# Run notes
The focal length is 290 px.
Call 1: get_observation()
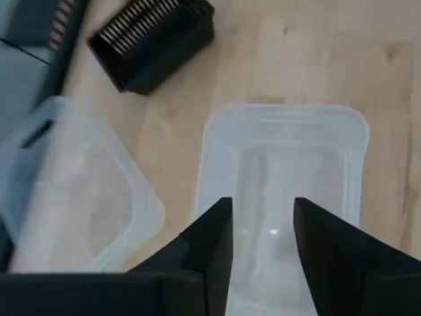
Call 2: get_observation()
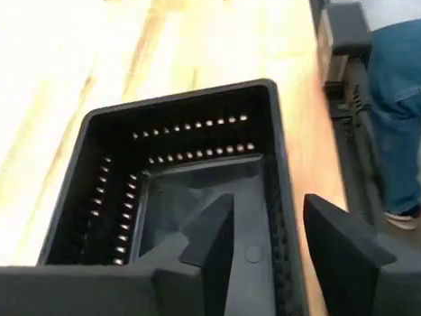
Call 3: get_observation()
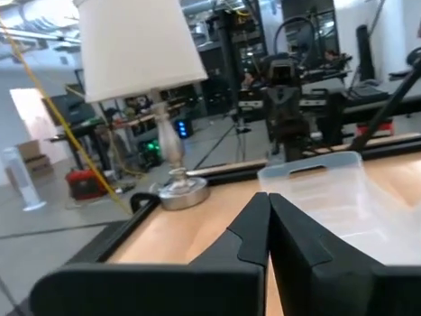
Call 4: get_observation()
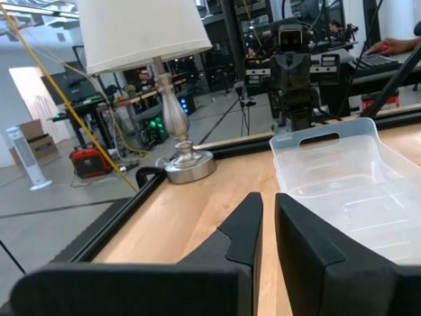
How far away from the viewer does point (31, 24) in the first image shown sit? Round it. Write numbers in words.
One hundred ninety centimetres.

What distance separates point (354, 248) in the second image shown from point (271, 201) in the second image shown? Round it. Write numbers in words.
Twelve centimetres.

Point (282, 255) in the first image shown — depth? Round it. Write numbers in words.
Thirty-one centimetres.

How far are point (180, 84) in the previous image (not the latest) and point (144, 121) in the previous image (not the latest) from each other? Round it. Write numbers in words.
Four hundred forty-two centimetres.

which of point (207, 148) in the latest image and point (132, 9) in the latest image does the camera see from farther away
Point (207, 148) in the latest image.

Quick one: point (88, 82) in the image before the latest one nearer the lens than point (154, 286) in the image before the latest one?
No.

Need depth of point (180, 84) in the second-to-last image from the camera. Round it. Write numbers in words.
Sixty centimetres.

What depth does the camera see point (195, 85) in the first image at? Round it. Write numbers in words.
Forty centimetres.

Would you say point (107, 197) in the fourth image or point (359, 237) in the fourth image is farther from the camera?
Point (107, 197) in the fourth image.

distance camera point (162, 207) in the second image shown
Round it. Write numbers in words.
Twenty-one centimetres.

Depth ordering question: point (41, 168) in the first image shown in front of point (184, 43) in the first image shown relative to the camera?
No.

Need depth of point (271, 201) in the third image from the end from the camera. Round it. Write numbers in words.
Eighteen centimetres.

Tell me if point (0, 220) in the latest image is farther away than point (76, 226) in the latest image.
Yes.

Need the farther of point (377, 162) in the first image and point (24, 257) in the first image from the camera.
Point (24, 257) in the first image.

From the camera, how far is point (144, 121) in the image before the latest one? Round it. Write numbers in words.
Four hundred eighty-nine centimetres.

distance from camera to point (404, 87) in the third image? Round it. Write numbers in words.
Sixty-five centimetres.

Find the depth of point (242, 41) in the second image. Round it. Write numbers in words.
Twenty-nine centimetres.

